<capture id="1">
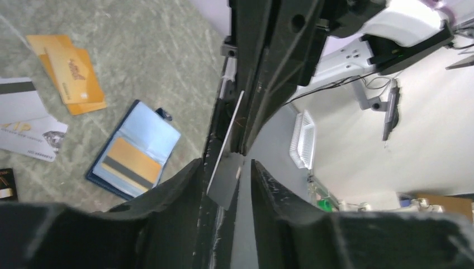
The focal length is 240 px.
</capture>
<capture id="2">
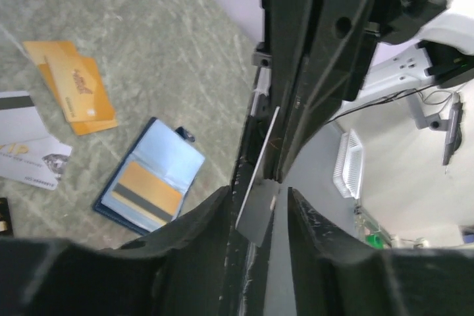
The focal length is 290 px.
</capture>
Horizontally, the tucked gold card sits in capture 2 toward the left.
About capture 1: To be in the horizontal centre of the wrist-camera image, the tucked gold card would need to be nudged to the right.
